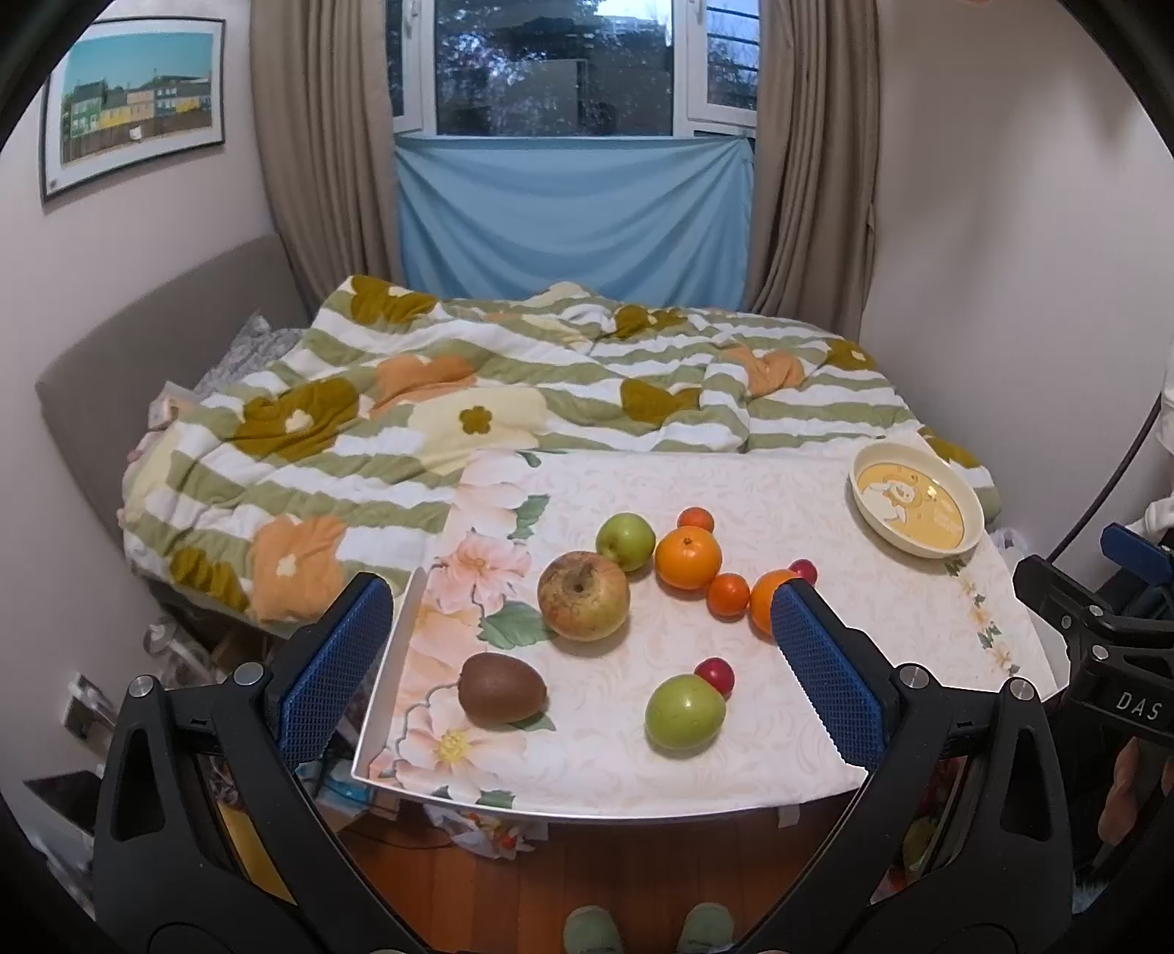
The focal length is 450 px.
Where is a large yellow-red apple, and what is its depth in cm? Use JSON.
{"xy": [584, 595], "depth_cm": 32.2}
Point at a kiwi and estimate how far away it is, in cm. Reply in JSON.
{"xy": [503, 690], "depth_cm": 27.8}
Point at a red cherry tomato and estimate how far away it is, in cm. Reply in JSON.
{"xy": [714, 674], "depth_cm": 29.6}
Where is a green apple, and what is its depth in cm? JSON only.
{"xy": [684, 712], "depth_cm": 25.3}
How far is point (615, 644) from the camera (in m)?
0.346
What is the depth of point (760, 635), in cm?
34.4
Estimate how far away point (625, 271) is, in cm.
159.8
